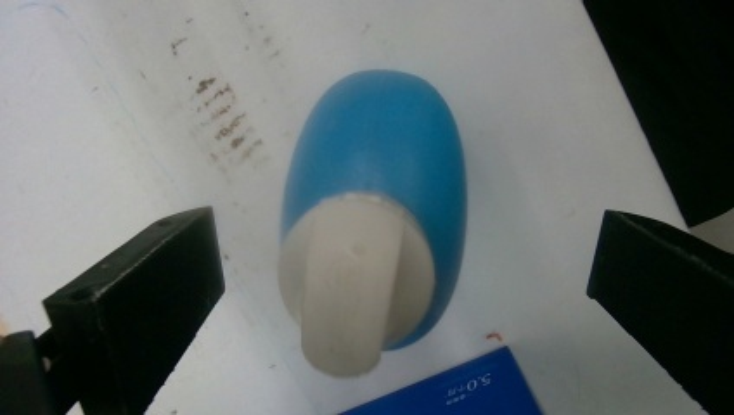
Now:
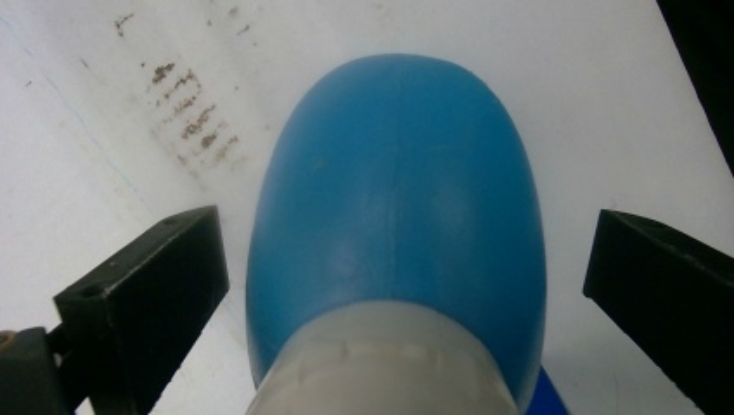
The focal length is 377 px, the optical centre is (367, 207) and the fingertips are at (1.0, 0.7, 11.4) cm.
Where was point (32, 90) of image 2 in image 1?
[97, 94]
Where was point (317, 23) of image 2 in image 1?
[333, 52]
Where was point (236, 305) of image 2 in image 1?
[248, 285]
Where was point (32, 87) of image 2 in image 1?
[97, 92]
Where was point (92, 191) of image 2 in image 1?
[135, 179]
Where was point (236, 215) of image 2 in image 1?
[256, 206]
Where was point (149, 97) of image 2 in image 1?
[192, 104]
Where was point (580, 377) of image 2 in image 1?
[546, 366]
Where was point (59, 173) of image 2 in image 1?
[110, 163]
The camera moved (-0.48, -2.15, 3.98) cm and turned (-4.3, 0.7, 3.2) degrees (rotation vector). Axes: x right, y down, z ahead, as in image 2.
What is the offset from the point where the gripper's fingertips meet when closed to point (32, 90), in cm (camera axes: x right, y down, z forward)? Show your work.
In image 1: (97, 94)
Lens distortion: small
Without the rotation = (97, 94) rotated by (4.3, -0.7, -3.2) degrees = (76, 77)
Shift in x = 76 − 32 = 44 px
Pixels from centre = 76 − 367 = -291 px
Depth = (focal length × move right − pixels from centre × move ahead) / shift = (377 × (-0.48) − (-291) × 3.98) / 44 = (-180.96 − (-1158.18)) / 44 = 977.22 / 44 = 22.2 cm
Right of the camera ≈ -20.0 cm
Down from the camera ≈ -7.0 cm
Offset = (right, down, depth) − fingertips = (-20.0, -7.0, 22.2) − (1.0, 0.7, 11.4) = (-21.0, -7.7, 10.8) cm
If I closed now, would that point be between the fingertips? no
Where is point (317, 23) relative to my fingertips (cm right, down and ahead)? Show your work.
In image 1: (333, 52)
Lens distortion: small
Without the rotation = (333, 52) rotated by (4.3, -0.7, -3.2) degrees = (317, 20)
Shift in y = 20 − 23 = -3 px, too small to triangulate
Estimated depth ≈ 20.0 cm
Right of the camera = (x − centre x) × depth / focal length = (317 − 367) × 20.0 / 377 = -2.7 cm
Down from the camera = (y − centre y) × depth / focal length = (23 − 207) × 20.0 / 377 = -9.8 cm
Offset = (right, down, depth) − fingertips = (-2.7, -9.8, 20.0) − (1.0, 0.7, 11.4) = (-3.7, -10.5, 8.6) cm
If I closed now, would that point be between the fingertips? no
